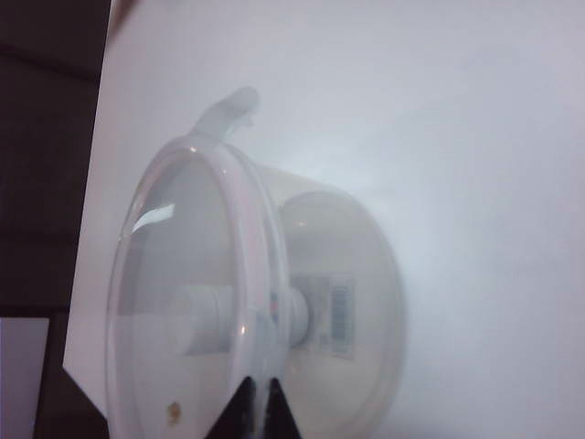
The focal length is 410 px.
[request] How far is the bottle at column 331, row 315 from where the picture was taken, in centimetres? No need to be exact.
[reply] Estimated at 21 centimetres.
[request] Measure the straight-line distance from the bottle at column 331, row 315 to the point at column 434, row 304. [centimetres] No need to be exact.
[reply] About 6 centimetres, straight-line.
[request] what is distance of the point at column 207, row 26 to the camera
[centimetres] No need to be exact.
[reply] Roughly 40 centimetres from the viewpoint.
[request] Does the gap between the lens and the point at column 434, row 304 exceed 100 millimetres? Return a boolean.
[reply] true
